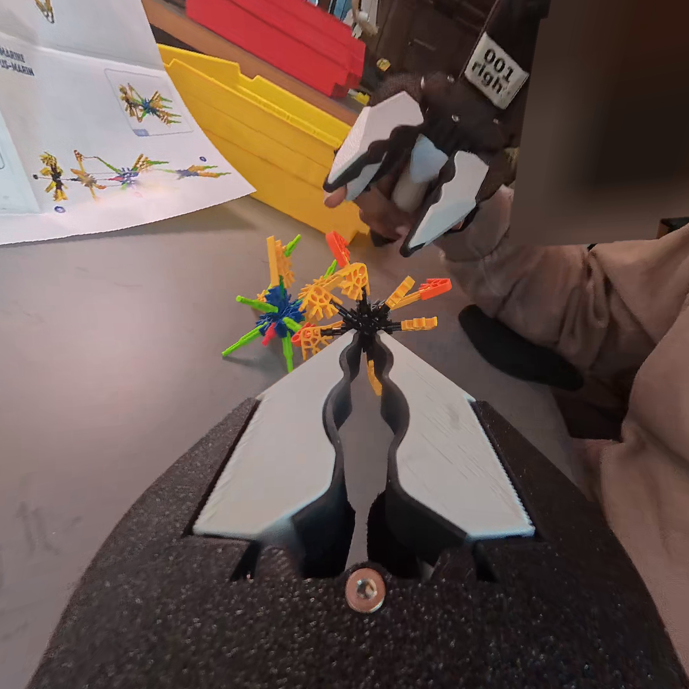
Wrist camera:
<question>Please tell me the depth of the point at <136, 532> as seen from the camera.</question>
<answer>Around 6.4 cm.</answer>
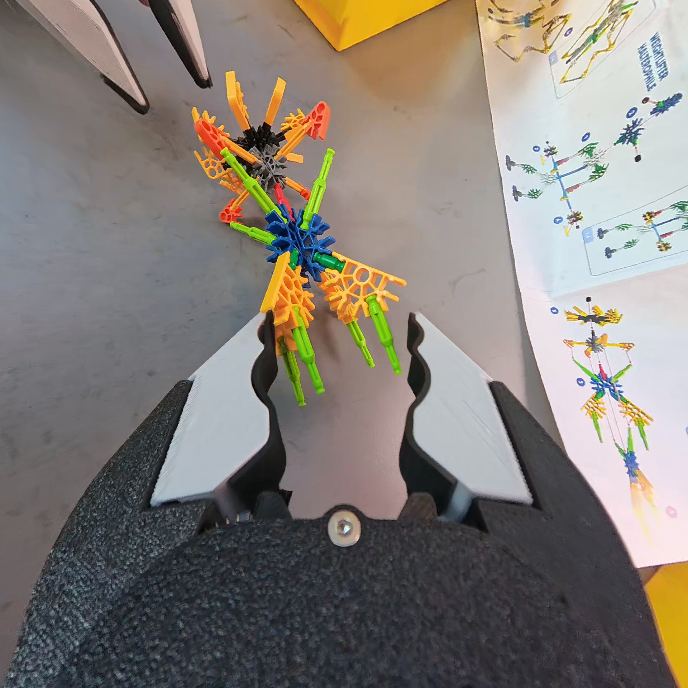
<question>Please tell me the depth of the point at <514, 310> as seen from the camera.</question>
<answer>Around 23.2 cm.</answer>
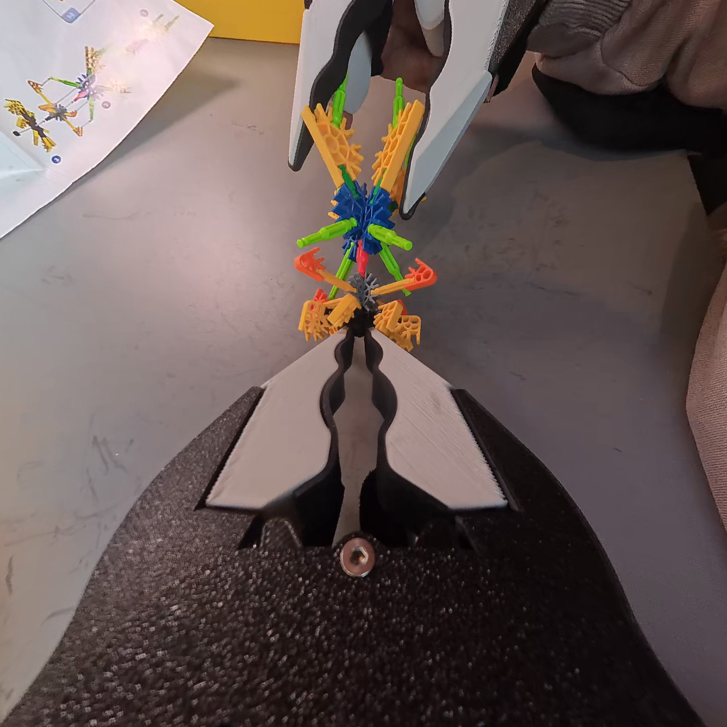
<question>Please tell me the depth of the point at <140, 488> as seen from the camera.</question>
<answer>Around 15.0 cm.</answer>
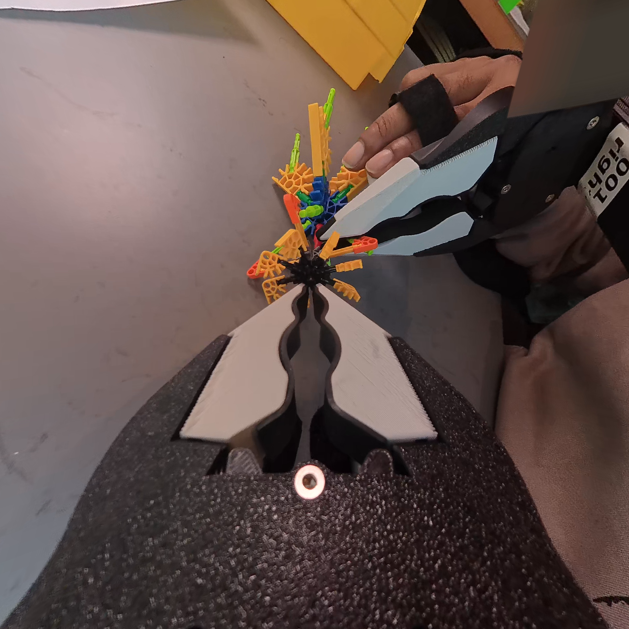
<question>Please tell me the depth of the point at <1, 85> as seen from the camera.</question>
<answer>Around 13.1 cm.</answer>
